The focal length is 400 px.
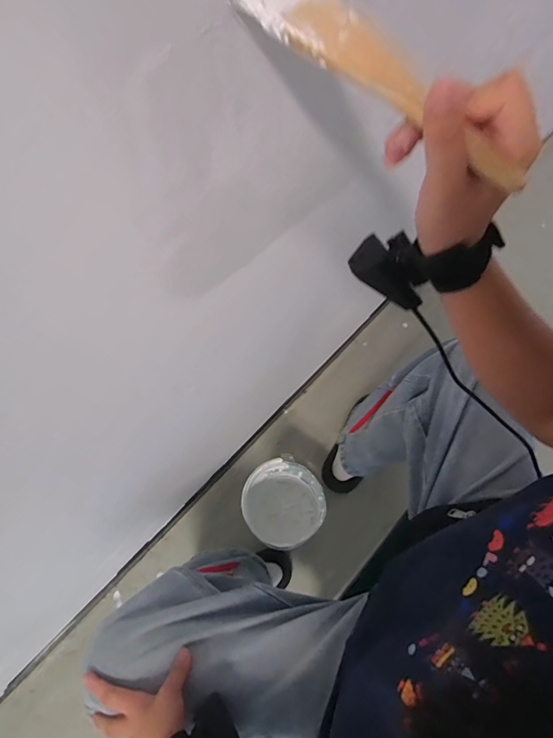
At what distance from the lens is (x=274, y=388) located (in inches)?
40.67

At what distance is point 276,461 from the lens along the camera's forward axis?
0.778 metres

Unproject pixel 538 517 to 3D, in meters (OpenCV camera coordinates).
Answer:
(0.174, 0.099, 0.264)

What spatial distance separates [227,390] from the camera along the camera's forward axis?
3.304 ft

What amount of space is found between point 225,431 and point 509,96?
34.59 inches

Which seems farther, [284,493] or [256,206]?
[284,493]

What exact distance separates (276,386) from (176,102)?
2.636 ft

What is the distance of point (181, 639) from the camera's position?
1.522 ft

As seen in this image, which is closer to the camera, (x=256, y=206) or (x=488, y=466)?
(x=256, y=206)

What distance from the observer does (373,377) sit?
105.4 centimetres

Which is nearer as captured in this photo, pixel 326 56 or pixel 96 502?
pixel 326 56

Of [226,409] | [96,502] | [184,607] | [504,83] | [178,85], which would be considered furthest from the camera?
[96,502]

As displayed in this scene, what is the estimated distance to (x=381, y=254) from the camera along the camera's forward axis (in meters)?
0.298

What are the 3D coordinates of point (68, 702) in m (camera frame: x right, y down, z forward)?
(-0.429, 0.687, 0.819)

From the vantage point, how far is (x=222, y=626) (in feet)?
1.584

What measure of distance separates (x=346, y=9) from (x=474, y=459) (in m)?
0.524

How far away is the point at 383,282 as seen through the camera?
317mm

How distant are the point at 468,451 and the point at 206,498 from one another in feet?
2.022

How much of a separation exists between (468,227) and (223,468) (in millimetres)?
838

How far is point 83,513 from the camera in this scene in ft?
3.573

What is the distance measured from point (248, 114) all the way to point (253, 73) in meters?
0.027

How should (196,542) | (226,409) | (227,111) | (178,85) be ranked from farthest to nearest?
(226,409)
(196,542)
(227,111)
(178,85)

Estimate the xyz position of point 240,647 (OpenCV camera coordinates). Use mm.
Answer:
(-42, 324, 463)
